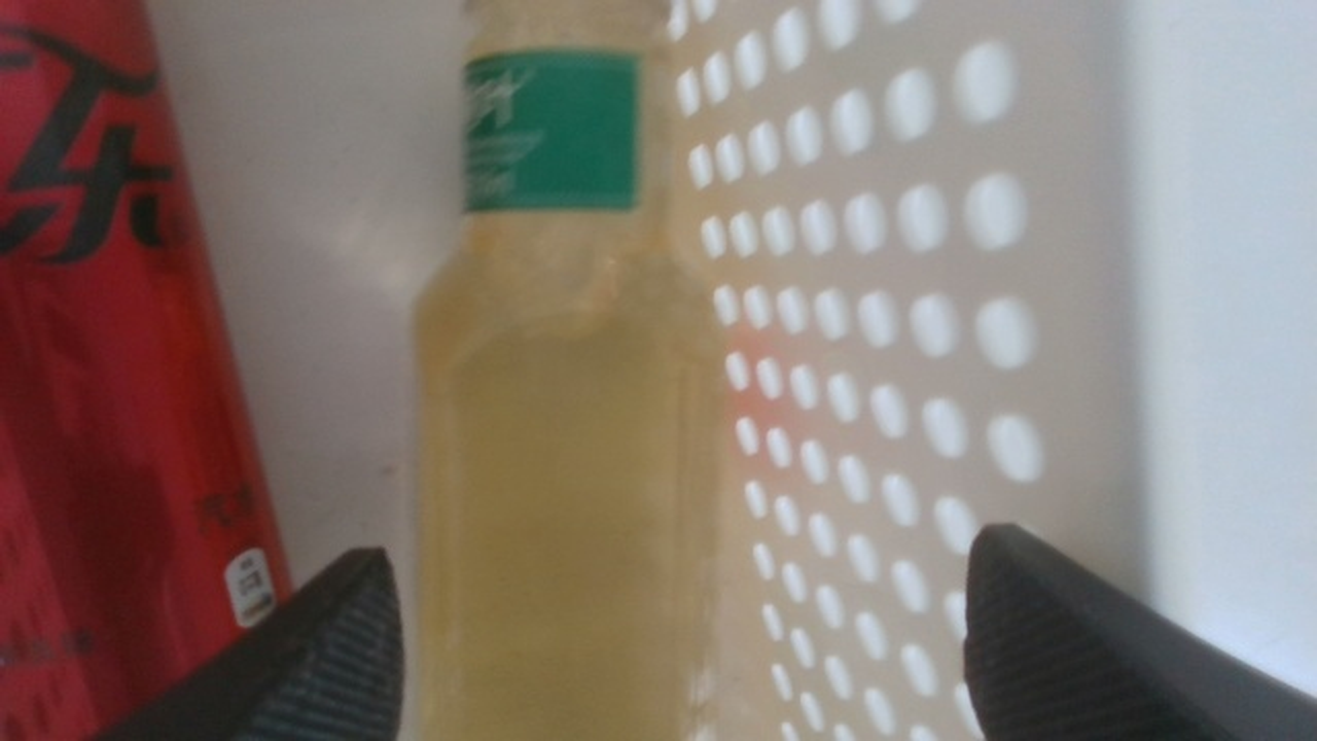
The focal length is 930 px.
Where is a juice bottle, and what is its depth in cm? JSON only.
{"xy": [558, 414], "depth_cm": 14.7}
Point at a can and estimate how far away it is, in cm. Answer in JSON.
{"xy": [103, 371], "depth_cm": 14.6}
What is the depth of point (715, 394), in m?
0.163
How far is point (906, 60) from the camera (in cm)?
12.9
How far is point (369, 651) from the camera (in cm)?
10.7
